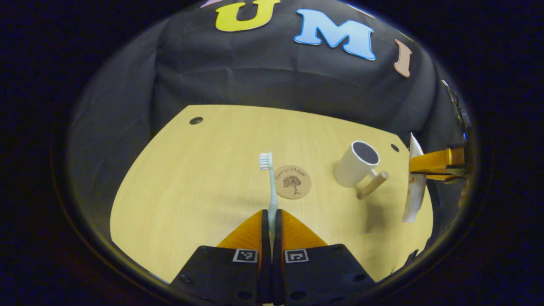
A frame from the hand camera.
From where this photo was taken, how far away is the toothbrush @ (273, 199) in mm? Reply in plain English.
Somewhere near 148 millimetres.
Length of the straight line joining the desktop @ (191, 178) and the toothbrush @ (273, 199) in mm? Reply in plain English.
Approximately 277 millimetres.
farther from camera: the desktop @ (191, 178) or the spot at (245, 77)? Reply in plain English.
That's the spot at (245, 77).
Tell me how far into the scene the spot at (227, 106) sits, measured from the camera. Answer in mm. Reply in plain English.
Maybe 592 millimetres.
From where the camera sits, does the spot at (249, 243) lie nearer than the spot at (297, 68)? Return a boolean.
true
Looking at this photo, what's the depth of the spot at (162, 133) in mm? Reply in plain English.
The camera is 437 millimetres from the spot at (162, 133).
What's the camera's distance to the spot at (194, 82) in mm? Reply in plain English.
It's 599 millimetres away.
